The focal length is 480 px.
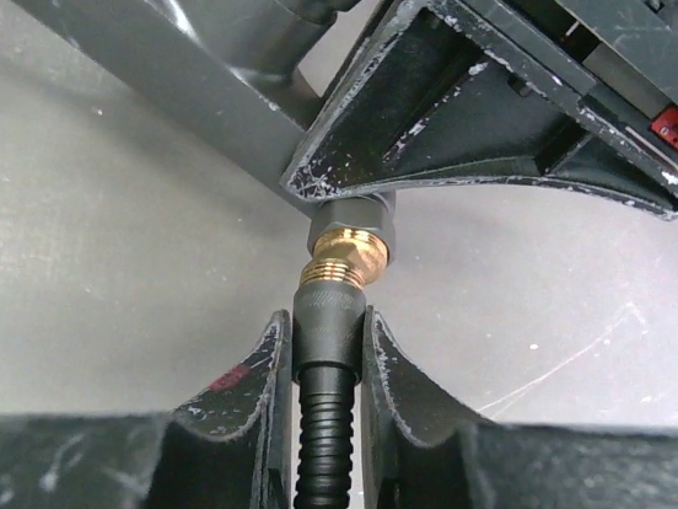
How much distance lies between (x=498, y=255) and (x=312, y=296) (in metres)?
0.228

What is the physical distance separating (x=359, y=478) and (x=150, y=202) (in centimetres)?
17.1

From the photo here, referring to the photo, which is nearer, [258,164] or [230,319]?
[258,164]

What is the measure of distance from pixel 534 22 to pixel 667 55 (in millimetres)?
31

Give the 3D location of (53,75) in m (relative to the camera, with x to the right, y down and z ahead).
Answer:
(-0.110, -0.069, 0.185)

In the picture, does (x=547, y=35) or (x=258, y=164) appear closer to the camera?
(x=547, y=35)

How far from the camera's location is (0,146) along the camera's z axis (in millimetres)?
173

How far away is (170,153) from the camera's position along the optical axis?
20.8 cm

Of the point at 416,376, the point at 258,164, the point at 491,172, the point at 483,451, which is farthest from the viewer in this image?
the point at 258,164

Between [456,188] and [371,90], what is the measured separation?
189mm

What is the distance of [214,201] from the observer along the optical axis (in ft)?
0.713

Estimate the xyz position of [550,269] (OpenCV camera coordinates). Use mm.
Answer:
(163, 12, 367)

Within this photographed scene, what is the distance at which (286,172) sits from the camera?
15.8 centimetres

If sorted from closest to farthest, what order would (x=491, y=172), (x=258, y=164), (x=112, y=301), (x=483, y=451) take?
(x=483, y=451) < (x=491, y=172) < (x=258, y=164) < (x=112, y=301)

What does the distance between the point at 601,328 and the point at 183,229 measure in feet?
1.173

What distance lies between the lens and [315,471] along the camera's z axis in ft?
0.364

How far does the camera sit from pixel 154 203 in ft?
0.664

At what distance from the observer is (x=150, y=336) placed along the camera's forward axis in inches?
7.76

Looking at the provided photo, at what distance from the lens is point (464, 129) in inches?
5.53

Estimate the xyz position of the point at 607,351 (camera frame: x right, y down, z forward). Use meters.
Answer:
(0.231, 0.083, 0.407)

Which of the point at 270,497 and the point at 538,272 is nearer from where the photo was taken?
the point at 270,497

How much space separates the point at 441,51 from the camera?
0.415 feet

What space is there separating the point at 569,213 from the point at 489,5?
1.056ft
